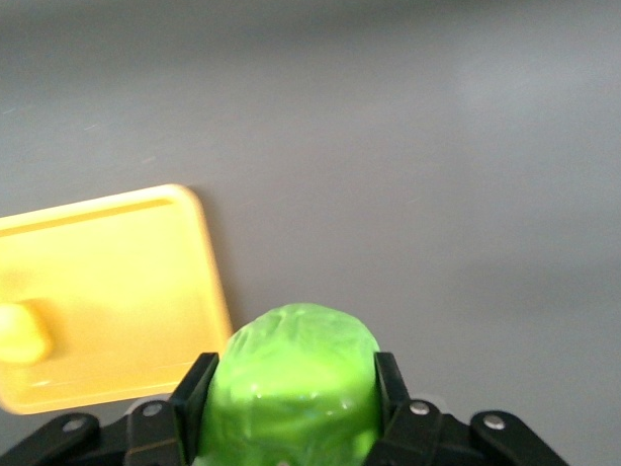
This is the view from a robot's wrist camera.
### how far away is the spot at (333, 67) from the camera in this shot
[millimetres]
456

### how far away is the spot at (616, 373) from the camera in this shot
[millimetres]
508

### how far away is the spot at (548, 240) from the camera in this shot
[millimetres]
482

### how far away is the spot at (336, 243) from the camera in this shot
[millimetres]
492

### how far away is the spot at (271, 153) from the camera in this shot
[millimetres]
476

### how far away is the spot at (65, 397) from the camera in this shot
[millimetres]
540

